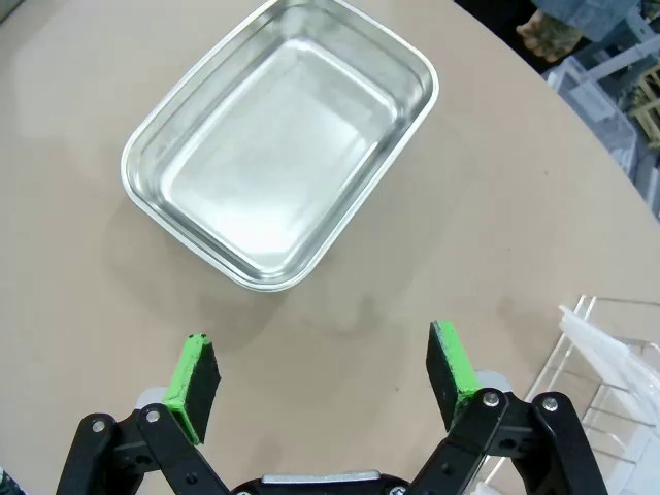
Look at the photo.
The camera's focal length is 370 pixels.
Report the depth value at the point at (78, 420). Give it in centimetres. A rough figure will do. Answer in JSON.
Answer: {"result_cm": 21}
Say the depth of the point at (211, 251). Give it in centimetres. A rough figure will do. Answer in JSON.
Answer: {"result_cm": 22}
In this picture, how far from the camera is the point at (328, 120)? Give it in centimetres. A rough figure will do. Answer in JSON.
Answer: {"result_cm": 27}
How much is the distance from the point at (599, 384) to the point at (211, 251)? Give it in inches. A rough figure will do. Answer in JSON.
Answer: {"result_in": 15}
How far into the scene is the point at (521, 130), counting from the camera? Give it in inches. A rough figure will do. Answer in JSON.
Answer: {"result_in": 12}
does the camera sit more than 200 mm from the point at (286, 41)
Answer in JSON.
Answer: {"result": true}
